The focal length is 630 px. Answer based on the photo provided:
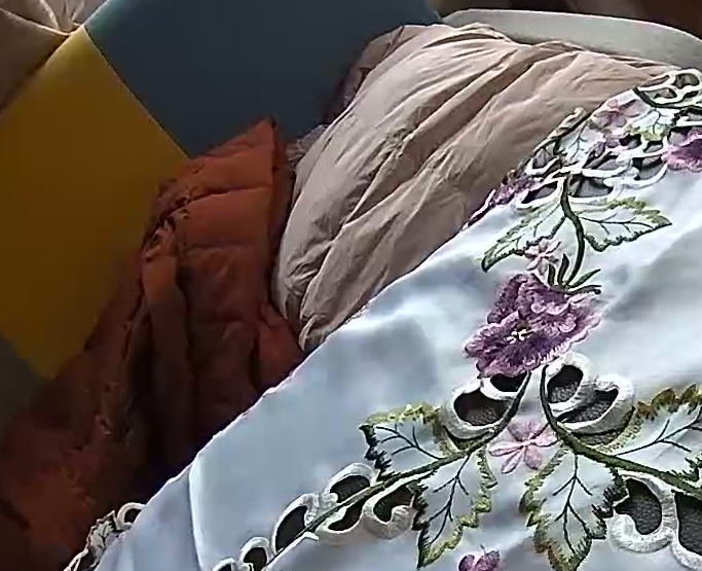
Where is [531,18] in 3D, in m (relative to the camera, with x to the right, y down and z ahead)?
(0.183, -0.326, 0.682)

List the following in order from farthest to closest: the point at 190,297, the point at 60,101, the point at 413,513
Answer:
the point at 60,101, the point at 190,297, the point at 413,513

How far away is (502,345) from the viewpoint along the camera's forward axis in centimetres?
28.4

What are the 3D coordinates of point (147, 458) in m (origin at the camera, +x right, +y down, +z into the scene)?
(-0.213, 0.159, 0.608)

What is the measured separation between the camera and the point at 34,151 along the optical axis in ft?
2.698

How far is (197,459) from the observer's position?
15.45 inches

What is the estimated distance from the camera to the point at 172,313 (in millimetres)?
601

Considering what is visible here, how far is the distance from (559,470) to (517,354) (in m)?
0.066

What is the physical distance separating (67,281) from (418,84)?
0.579 m

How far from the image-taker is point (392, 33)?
2.623ft

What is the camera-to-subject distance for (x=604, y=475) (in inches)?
7.87

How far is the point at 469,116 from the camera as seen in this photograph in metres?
0.486

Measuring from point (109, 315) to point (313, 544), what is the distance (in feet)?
1.989

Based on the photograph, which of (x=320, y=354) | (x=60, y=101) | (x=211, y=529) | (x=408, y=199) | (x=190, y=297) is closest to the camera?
(x=211, y=529)

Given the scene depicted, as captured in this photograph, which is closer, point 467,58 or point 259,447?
point 259,447

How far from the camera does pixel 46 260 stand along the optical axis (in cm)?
85.1

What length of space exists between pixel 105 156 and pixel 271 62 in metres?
0.250

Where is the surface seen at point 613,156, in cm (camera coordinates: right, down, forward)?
(14.6, -8.2, 34.6)

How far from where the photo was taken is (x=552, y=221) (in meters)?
0.326

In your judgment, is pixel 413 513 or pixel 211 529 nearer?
pixel 413 513

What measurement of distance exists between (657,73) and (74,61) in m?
0.744

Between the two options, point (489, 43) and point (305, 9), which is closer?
point (489, 43)

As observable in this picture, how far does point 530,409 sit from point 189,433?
16.94 inches
